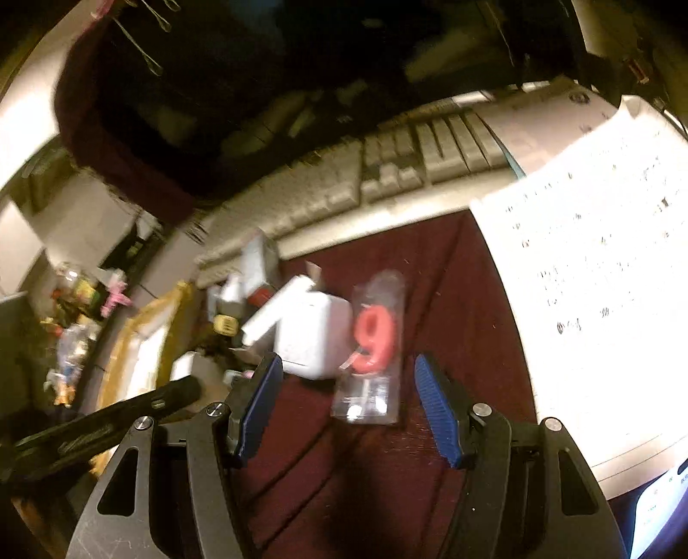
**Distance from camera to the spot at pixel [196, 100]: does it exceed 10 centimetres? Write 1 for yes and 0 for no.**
1

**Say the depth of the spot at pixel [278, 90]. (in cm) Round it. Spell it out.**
twenty-five centimetres

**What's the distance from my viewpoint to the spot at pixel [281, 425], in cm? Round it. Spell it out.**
fifteen centimetres

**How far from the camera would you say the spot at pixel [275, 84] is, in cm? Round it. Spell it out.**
twenty-four centimetres

